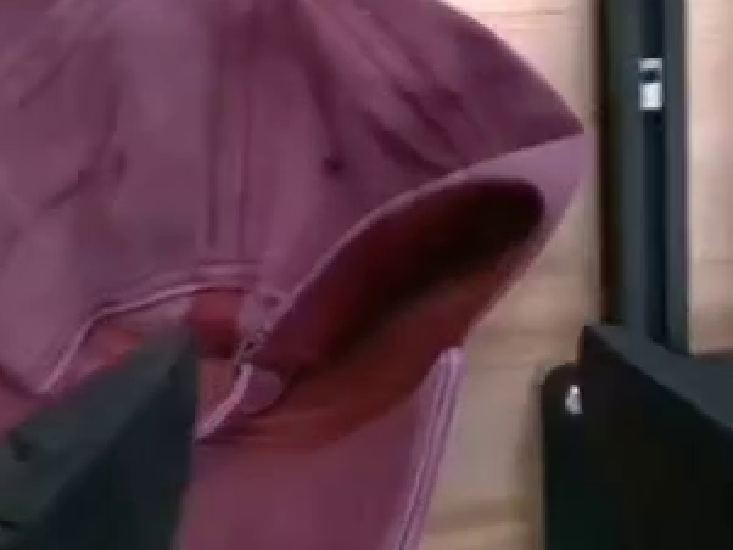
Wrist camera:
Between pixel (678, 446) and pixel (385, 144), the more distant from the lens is pixel (385, 144).
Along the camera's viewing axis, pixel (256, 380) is 24 centimetres out.
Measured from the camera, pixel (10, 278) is 24 centimetres away.
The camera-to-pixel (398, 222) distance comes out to 21 centimetres.
